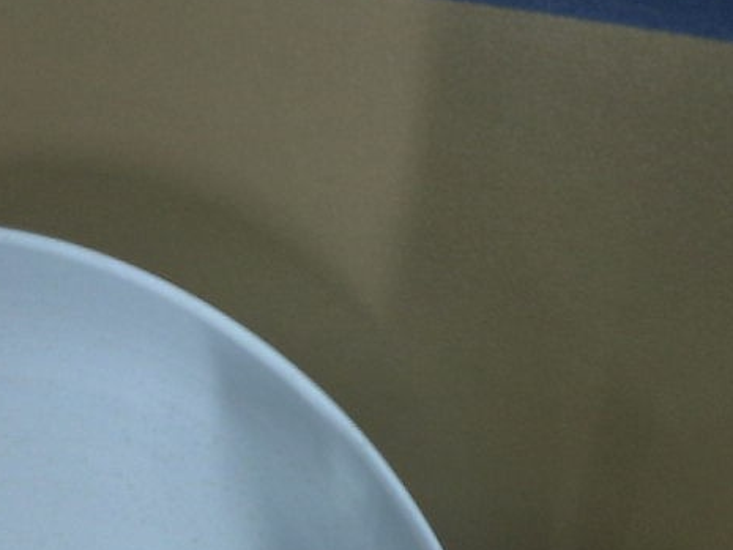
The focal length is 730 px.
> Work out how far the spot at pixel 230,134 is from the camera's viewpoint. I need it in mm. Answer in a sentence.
That's 165 mm.
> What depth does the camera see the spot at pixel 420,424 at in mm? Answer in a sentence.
The spot at pixel 420,424 sits about 160 mm away.
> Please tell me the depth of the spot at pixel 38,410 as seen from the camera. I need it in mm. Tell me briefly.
Approximately 171 mm.
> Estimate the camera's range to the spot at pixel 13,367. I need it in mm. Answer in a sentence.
It's about 170 mm away.
